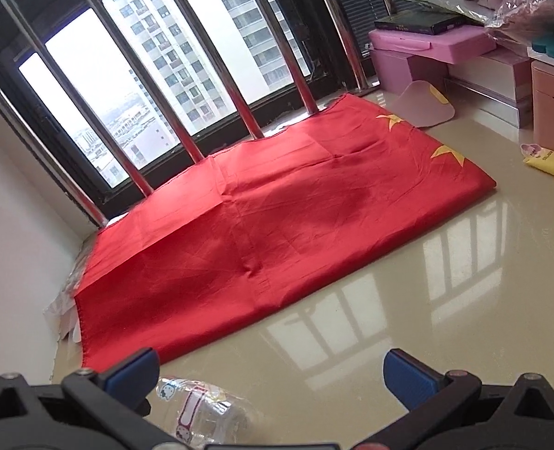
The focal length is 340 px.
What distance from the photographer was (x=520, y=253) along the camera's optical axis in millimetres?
299

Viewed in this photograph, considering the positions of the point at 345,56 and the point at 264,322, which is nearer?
the point at 264,322

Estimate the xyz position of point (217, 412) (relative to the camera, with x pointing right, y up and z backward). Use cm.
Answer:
(-5.1, -15.7, -25.7)

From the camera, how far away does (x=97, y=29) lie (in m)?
0.534

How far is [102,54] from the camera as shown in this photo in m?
0.572

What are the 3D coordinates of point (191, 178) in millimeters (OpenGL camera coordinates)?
(-162, 92, -643)

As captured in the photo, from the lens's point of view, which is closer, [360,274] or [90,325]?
[360,274]

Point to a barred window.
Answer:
(160, 52)

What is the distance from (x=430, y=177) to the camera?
0.432 metres

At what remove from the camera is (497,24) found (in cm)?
35.6

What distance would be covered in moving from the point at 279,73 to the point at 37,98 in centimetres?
56.4

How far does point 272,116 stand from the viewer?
797 millimetres

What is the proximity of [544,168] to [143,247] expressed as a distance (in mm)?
602

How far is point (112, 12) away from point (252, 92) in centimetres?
36.0

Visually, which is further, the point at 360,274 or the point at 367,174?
the point at 367,174

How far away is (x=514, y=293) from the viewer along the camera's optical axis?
0.272 meters

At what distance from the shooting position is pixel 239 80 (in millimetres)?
708

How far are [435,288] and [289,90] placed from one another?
61.9 centimetres
